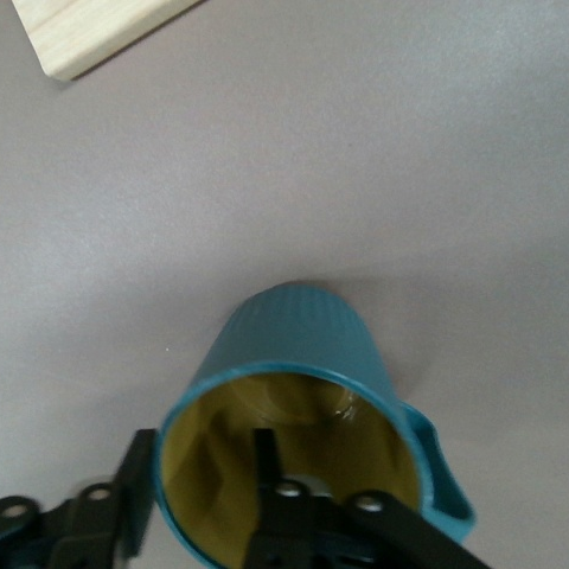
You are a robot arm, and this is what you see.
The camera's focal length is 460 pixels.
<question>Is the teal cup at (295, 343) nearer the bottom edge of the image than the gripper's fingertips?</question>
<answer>No.</answer>
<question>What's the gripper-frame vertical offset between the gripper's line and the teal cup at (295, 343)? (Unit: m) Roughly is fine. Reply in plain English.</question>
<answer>Looking through the wrist camera, the vertical separation between the gripper's forward line and the teal cup at (295, 343) is 0.04m up.</answer>
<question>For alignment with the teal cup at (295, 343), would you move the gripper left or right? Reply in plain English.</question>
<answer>The side of the gripper that the teal cup at (295, 343) is on is the right.</answer>
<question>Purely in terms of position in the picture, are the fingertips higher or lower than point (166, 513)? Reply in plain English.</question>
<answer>The fingertips are higher in the picture.</answer>
